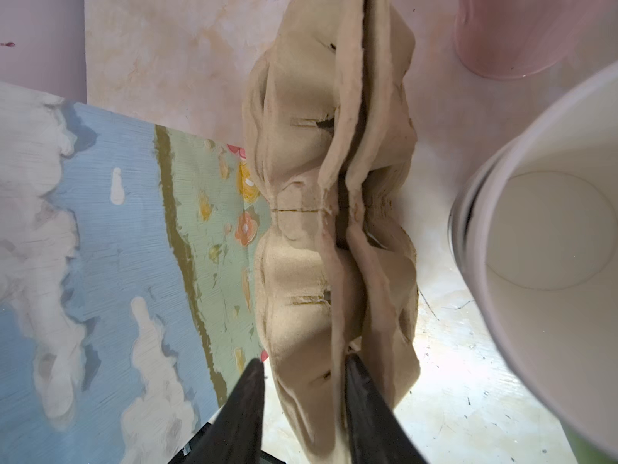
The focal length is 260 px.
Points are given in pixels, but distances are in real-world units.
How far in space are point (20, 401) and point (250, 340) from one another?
16.3cm

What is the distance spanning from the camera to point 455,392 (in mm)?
253

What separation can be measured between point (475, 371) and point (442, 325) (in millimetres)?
45

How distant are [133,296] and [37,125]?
9.5cm

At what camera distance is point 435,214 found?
0.247 m

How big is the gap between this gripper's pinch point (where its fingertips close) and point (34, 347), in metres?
0.123

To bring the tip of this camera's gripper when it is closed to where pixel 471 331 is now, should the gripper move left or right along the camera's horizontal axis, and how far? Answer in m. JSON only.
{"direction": "right", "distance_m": 0.150}

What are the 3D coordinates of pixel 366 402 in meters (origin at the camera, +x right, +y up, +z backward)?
(0.015, -0.043, -0.072)

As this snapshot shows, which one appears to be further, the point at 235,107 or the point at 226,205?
the point at 235,107

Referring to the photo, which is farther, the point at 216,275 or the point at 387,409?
the point at 216,275

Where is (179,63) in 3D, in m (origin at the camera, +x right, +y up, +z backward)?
(-0.188, 0.227, -0.365)

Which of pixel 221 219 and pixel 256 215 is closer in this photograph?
pixel 221 219

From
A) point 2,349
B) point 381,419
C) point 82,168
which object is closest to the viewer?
point 381,419

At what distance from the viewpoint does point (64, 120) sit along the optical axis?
0.427 ft

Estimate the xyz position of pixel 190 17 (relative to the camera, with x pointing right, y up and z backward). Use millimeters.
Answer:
(-167, 281, -352)

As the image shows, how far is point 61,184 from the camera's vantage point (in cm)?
12.9

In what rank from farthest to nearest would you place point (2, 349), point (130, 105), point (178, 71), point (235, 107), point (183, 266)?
point (130, 105), point (178, 71), point (235, 107), point (183, 266), point (2, 349)

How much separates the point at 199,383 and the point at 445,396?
0.226 metres

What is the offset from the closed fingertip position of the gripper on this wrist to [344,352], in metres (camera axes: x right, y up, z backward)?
(0.014, 0.005, -0.004)

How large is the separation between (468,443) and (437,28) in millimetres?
361

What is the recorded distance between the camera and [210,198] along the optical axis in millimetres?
223

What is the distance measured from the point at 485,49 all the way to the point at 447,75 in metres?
0.045

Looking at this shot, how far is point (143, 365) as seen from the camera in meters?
0.160

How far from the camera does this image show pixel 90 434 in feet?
0.432

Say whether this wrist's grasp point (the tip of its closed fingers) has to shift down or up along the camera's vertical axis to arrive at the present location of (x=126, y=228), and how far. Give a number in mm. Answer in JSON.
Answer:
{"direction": "up", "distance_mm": 50}

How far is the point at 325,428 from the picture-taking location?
4.12 inches

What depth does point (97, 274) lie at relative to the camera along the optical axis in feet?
0.464
